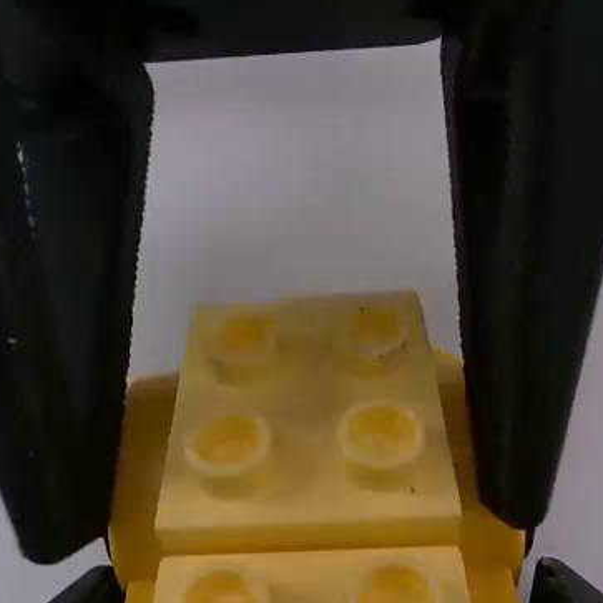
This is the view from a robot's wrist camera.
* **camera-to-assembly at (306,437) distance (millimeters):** 71
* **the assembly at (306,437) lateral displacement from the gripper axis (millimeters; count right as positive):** -2
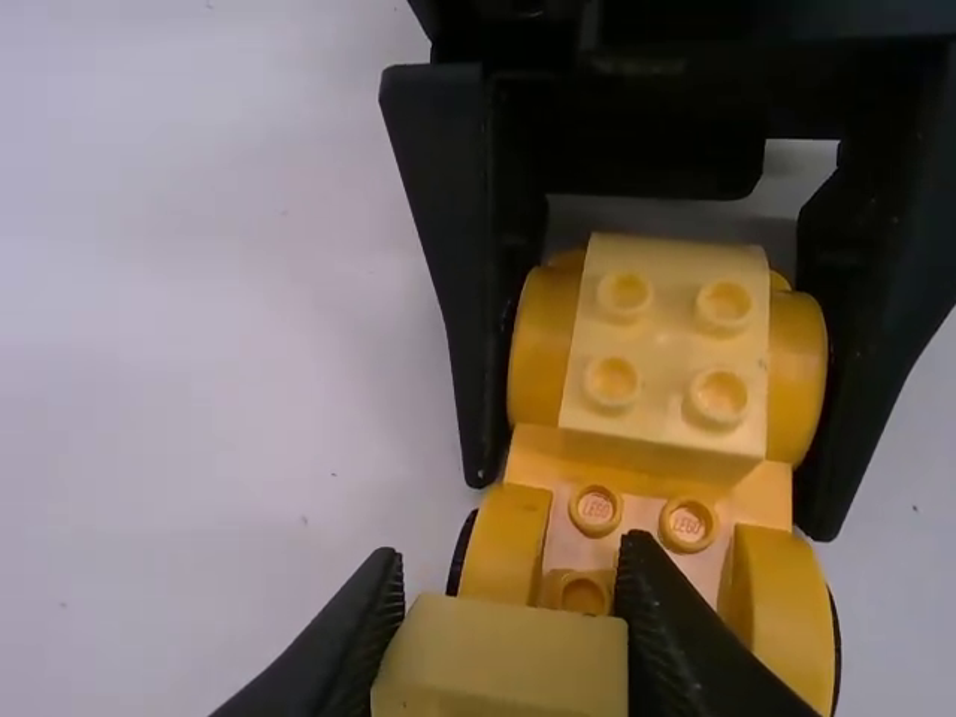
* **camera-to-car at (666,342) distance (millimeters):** 97
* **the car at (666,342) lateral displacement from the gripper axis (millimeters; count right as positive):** +29
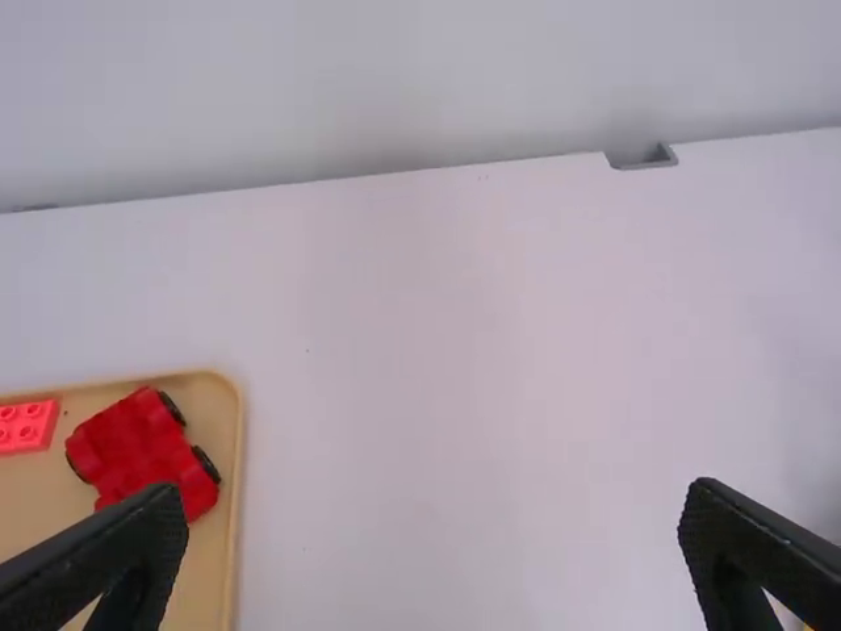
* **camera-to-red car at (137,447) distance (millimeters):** 297
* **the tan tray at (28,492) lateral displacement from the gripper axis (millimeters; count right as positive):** -246
